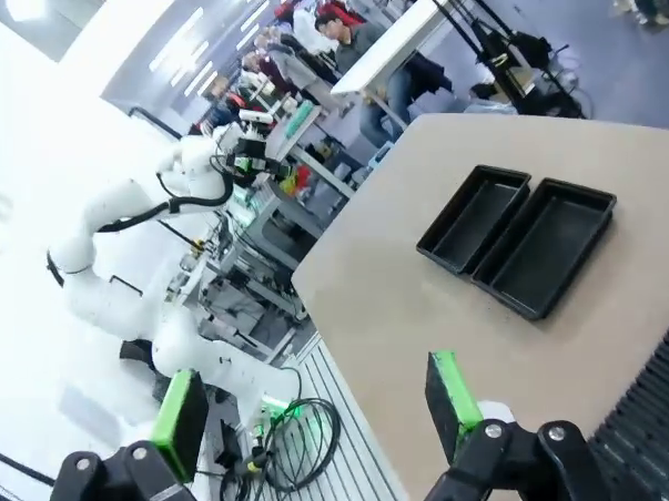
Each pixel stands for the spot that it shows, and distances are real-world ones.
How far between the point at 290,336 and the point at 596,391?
2.745 meters

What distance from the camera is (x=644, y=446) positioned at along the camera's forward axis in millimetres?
241

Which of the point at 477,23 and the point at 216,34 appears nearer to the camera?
the point at 477,23

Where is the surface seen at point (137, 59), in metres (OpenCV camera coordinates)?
(-2.183, -2.139, 3.732)

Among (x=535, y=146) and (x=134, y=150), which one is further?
(x=134, y=150)

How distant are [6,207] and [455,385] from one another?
16.315 feet

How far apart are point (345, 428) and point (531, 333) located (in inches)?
19.51

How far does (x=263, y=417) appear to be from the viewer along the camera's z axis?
3.145 feet

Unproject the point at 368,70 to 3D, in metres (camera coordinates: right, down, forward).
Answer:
(0.179, -0.948, 1.960)

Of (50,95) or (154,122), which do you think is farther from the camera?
(154,122)

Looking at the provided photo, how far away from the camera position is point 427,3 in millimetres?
1956

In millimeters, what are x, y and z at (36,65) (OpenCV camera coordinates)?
(-3107, -1961, 3039)

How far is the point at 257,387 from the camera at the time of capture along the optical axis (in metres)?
0.963

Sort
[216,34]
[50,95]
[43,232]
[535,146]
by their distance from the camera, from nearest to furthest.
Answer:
[535,146]
[50,95]
[43,232]
[216,34]

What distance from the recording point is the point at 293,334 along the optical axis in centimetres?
295.0

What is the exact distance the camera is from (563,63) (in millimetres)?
2196

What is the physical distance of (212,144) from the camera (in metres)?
0.887

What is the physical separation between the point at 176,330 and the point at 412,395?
0.559 metres

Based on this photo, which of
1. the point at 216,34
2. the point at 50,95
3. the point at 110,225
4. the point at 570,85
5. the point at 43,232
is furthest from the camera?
the point at 216,34

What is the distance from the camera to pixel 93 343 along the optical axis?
3.272m

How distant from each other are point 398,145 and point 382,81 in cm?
97.9

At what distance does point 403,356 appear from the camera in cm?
59.7

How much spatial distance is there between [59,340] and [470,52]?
4569 millimetres
